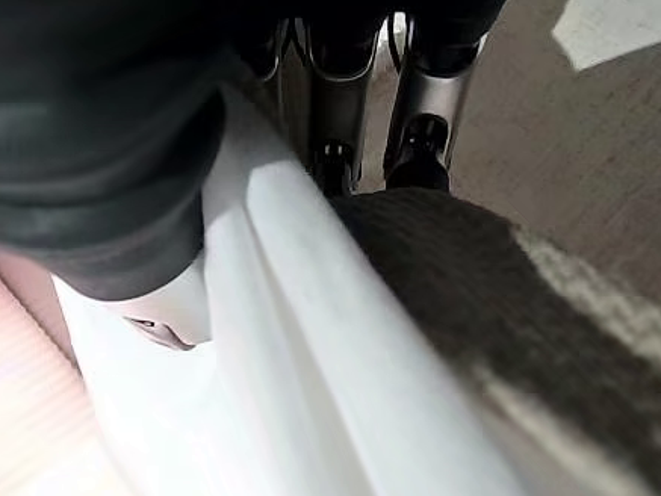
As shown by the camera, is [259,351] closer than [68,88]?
No

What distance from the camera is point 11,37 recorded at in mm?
61

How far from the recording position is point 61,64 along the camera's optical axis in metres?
0.066

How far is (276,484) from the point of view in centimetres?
9.4

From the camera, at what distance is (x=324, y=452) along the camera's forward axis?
3.49 inches

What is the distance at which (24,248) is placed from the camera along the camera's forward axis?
8.8 cm

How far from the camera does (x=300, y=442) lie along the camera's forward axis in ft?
0.296

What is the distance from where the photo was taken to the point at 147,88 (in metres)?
0.076

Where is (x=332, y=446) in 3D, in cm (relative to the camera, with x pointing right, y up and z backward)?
(0.0, -3.8, -8.8)

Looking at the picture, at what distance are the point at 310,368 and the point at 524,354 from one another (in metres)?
0.054

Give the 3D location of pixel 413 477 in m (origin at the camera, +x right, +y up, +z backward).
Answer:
(0.014, -0.039, -0.080)

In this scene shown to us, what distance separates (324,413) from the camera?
9.0 centimetres

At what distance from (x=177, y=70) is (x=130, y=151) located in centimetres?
1.5

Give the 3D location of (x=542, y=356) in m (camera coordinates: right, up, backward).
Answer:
(0.048, -0.025, -0.117)

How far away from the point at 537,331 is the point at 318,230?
0.062 meters

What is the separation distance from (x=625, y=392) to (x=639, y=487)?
2.2cm

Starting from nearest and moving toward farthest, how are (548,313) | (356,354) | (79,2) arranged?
(79,2) → (356,354) → (548,313)

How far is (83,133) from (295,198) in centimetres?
4.2

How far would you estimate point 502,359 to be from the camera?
115mm

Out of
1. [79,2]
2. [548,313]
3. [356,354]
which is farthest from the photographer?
[548,313]

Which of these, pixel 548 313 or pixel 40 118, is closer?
pixel 40 118

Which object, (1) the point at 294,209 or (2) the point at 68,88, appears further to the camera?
(1) the point at 294,209
